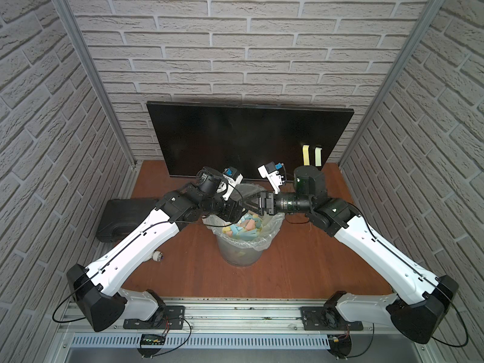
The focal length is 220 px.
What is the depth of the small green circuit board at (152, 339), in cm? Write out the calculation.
Physical size ≈ 8.8 cm
Endpoints: (140, 339), (165, 339)
Size in the image = 165 - 140 = 25 px
Depth = focal length · physical size / size in the image = 220 · 8.8 / 25 = 77.4 cm
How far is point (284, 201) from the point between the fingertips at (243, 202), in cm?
12.8
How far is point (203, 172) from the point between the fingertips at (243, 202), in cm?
18.4
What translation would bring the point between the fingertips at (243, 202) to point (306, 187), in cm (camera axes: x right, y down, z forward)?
14.4, -4.5, -12.5
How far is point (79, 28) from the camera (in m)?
0.763
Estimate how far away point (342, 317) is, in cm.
63.5
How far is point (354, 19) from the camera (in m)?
0.745
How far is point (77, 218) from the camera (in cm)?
81.0
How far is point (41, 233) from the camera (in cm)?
65.0
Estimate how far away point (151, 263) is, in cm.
87.8
